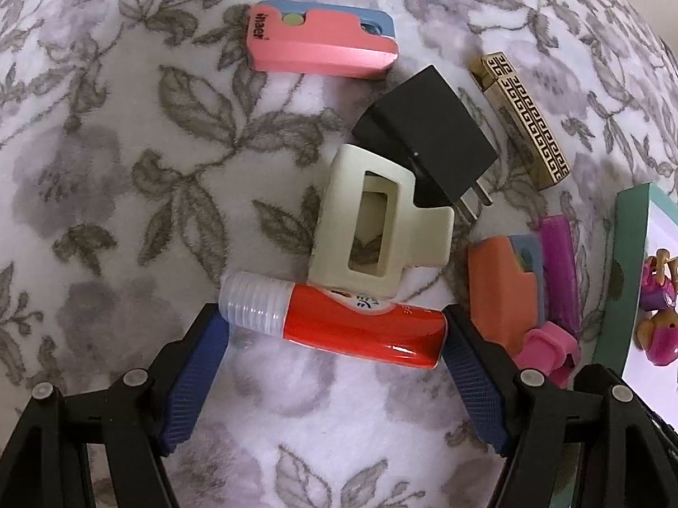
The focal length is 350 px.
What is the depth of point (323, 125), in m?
0.154
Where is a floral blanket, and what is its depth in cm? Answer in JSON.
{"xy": [87, 149], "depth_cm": 13.4}
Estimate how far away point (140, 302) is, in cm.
12.8
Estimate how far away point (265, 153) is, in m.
0.148
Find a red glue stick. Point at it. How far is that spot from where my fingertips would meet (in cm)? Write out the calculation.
Where the fingertips would meet: at (329, 310), depth ≈ 13.1 cm
Red glue stick: at (361, 326), depth ≈ 10.4 cm
Forward = object depth − fingertip depth = 10.4 − 13.1 = -2.7 cm
Right of the fingertips ≈ 1.0 cm
Down from the fingertips ≈ -0.2 cm
Distance = √(forward² + right² + down²) = √((-2.7)² + 1.0² + (-0.2)²) = 2.9 cm
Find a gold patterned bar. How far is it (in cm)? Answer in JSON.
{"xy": [494, 74], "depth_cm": 16.0}
